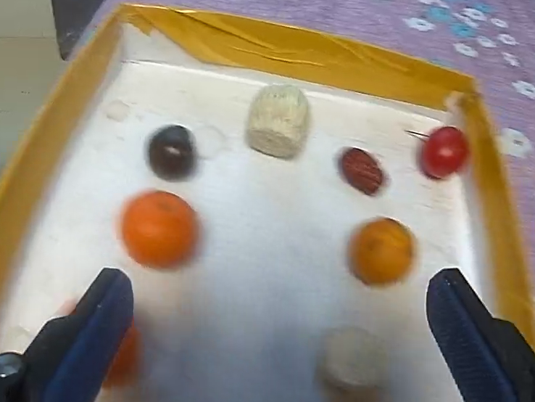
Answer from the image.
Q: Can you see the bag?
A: no
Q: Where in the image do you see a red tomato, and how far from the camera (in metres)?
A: column 443, row 152, 0.237 m
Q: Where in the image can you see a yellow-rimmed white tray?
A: column 499, row 205
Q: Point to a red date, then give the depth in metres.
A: column 362, row 168, 0.232 m
